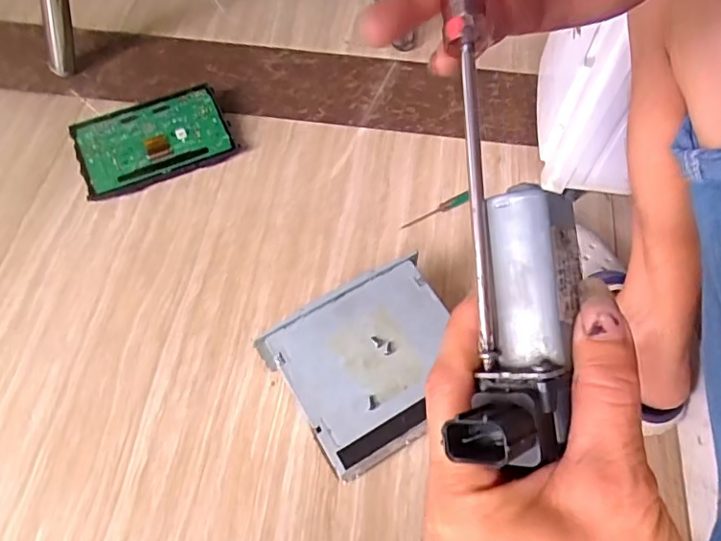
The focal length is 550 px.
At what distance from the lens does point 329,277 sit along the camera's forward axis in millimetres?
671

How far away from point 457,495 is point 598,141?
569 millimetres

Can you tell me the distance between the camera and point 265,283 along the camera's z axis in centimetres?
67.9

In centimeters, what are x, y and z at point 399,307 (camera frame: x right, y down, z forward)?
(3.9, 3.7, 55.4)

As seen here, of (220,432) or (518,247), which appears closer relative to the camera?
(518,247)

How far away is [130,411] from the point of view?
0.61m

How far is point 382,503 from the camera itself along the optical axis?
22.51 inches

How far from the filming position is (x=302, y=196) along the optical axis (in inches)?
28.41

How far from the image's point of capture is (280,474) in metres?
0.57

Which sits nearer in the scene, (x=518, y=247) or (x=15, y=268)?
(x=518, y=247)

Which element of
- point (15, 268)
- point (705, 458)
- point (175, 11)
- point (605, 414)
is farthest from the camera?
point (175, 11)

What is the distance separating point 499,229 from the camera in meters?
0.20

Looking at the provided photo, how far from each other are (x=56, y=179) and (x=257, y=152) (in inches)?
10.19

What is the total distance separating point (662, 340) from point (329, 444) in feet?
1.08

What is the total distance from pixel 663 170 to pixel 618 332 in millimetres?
309

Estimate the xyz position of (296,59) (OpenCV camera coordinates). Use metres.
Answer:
(-0.088, -0.291, 0.764)

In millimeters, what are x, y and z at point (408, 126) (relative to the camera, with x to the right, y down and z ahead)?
(67, -198, 754)

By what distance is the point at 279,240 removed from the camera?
2.203 feet

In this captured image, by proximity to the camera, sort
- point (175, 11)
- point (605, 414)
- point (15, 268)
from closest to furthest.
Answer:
point (605, 414)
point (15, 268)
point (175, 11)

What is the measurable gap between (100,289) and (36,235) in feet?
0.45

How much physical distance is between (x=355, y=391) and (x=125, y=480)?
257 millimetres

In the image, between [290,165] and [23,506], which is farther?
[290,165]

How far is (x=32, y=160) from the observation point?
0.75 metres
